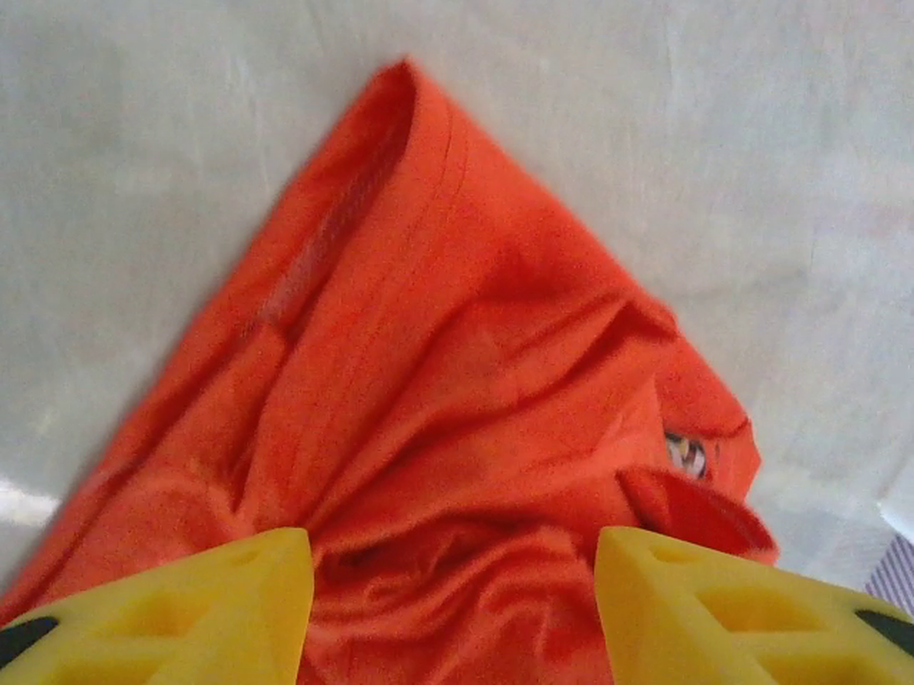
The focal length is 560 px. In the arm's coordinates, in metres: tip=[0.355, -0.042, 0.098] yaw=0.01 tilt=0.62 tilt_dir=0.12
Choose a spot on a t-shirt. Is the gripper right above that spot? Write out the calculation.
T-shirt: pixel (457, 398)
Where the gripper would land: (299, 402)
Error right in the image ≈ 0.038 m
Error up in the image ≈ -0.003 m
Image right, in the arm's axes = (cos(yaw), sin(yaw)) = (cos(0.01), sin(0.01)) = (1.000, 0.010)
Image up, in the arm's axes = (-sin(yaw), cos(yaw)) = (-0.010, 1.000)
Move = error right × image right + error up × image up = 0.038 × (1.000, 0.010) + (-0.003) × (-0.010, 1.000) = (0.038, -0.003) m
New position = tip + move = (0.355, -0.042) + (0.038, -0.003) = (0.393, -0.045) m
Length of the move = √(0.038² + (-0.003)²) = 0.038 m
Lined up (within 0.02 m)? 0.038 ≥ 0.02, so no
